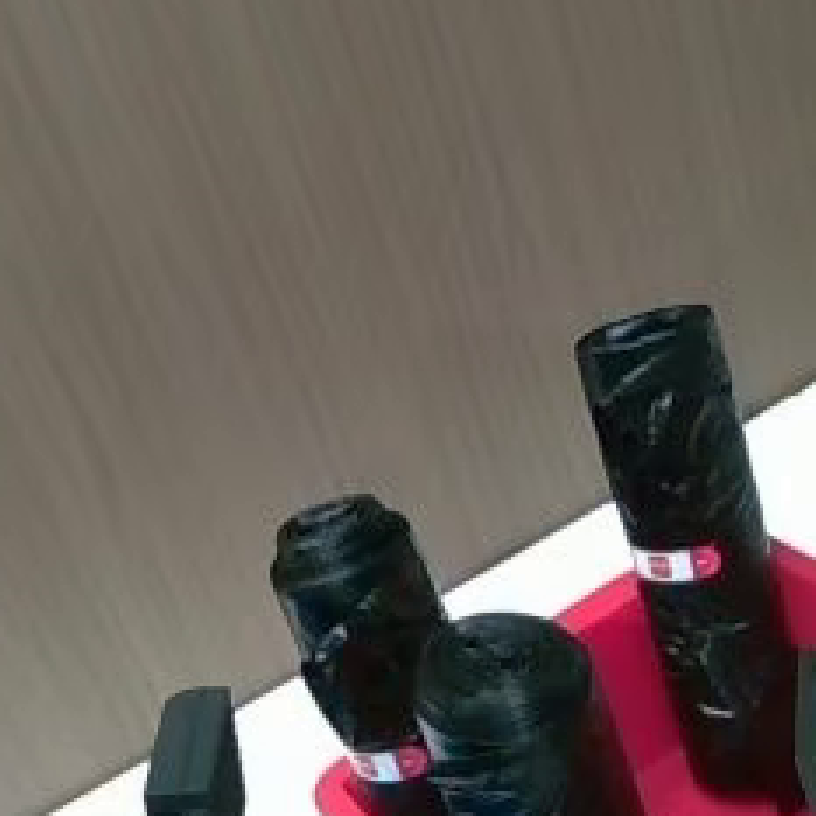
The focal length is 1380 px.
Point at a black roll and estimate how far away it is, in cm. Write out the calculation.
Position in the image: (653, 369)
Endpoints: (640, 316), (759, 792)
Apparent span = sqrt((759 - 640)^2 + (792 - 316)^2) = 491 px
Physical span: about 16.3 cm
Distance = focal length * physical span / apparent span = 1380 * 16.3 / 491 = 45.8 cm
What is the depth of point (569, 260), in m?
0.638
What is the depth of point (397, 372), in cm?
60.8
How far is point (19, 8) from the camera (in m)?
0.510
